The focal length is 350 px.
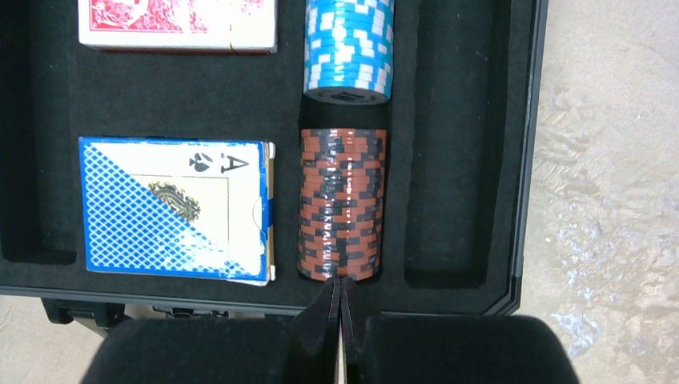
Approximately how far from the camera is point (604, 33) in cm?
19.9

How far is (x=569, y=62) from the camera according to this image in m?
0.202

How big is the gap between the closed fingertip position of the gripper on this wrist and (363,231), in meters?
0.023

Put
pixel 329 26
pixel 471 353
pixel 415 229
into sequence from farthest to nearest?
pixel 415 229
pixel 329 26
pixel 471 353

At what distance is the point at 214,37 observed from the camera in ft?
0.506

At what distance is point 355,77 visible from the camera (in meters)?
0.141

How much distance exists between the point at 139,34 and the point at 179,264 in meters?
0.107

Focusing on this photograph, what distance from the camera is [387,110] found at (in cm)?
17.2

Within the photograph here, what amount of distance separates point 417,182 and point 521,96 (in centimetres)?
6.3

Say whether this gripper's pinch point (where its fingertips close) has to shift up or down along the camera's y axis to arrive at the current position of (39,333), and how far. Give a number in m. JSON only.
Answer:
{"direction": "down", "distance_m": 0.061}

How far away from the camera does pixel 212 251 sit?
0.531 ft

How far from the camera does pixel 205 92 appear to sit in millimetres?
163

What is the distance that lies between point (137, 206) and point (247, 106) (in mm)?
70

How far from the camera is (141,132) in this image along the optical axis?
0.546 feet

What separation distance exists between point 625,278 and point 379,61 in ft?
0.674

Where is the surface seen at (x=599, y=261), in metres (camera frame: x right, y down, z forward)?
(0.158, 0.040, 0.214)

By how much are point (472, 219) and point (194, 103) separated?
15.2cm

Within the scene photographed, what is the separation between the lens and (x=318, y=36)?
0.145 metres

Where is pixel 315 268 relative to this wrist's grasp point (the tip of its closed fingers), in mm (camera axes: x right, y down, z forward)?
(-10, -5, 3)

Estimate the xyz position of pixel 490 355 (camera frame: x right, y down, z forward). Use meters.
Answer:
(0.013, 0.015, 0.031)

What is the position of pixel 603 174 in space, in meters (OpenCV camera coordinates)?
(0.156, -0.014, 0.208)

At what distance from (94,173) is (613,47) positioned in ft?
0.940

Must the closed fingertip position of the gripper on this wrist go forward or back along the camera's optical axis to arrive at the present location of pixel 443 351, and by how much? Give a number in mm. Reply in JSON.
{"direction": "back", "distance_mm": 113}

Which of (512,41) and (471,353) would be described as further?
(512,41)

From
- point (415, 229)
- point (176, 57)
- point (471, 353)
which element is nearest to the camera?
point (471, 353)

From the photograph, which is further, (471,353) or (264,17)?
(264,17)

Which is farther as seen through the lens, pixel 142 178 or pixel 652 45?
pixel 652 45
